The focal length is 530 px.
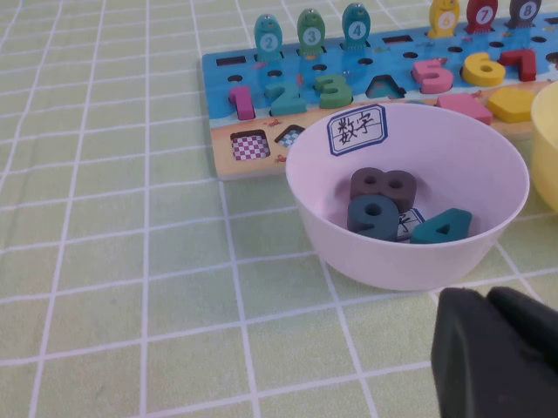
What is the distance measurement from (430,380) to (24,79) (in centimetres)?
44.0

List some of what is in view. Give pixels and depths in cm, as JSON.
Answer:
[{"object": "lilac bowl", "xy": [410, 260], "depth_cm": 24.3}]

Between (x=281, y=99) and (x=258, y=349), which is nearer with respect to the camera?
(x=258, y=349)

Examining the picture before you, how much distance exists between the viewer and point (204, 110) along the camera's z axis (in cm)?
43.0

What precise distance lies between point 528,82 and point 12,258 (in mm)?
388

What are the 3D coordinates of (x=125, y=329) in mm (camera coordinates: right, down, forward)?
(-79, 59, 270)

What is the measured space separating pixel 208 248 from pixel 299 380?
0.333ft

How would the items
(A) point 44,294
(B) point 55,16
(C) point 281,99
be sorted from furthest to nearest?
(B) point 55,16 > (C) point 281,99 > (A) point 44,294

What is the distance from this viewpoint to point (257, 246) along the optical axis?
308mm

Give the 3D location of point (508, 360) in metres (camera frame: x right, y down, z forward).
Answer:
(0.035, 0.022, 0.081)

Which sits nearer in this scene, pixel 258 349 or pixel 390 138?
pixel 258 349

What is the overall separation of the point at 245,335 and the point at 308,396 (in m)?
0.045

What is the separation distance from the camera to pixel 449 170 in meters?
0.317

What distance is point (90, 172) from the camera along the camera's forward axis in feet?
1.227

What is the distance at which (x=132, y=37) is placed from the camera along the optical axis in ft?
1.793

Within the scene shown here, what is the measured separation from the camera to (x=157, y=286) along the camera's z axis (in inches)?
11.43

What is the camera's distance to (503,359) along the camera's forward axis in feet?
0.268

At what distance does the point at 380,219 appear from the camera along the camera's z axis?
11.71 inches
